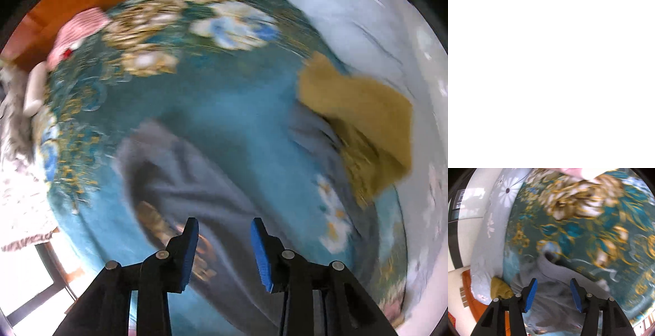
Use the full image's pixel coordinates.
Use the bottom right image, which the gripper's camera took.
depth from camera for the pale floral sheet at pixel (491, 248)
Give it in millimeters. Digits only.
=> 410
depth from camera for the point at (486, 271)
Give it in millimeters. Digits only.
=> 571
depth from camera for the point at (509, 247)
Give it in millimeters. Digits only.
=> 360
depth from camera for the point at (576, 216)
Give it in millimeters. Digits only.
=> 163
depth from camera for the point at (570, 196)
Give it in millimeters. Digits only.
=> 155
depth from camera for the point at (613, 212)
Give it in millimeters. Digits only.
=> 111
